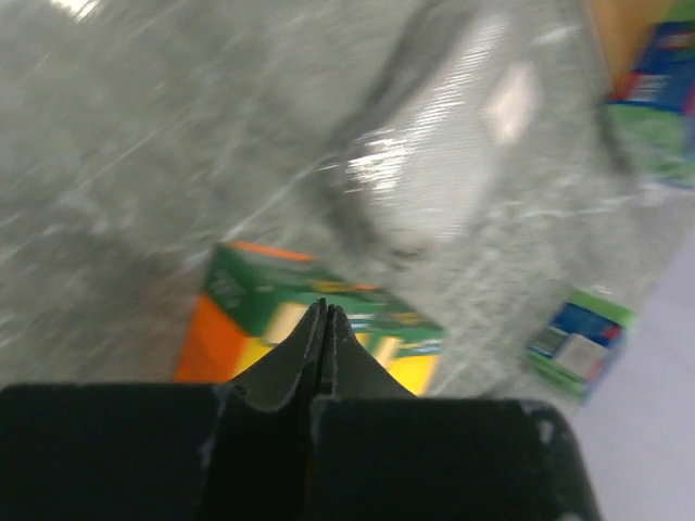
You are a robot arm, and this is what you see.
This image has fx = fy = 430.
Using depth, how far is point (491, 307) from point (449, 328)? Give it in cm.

Point (449, 328) lies at a distance from point (491, 307) of about 6.5 cm.

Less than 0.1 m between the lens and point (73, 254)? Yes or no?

No.

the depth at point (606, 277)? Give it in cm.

From the viewpoint of this photo, point (606, 277) is 61.0 cm away.

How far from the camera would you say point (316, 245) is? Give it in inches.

In camera coordinates, point (316, 245) has a depth of 10.9 in.

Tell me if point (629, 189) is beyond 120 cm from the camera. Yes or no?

No.

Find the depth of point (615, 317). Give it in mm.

The z-distance from the camera to point (615, 317) is 517 mm.

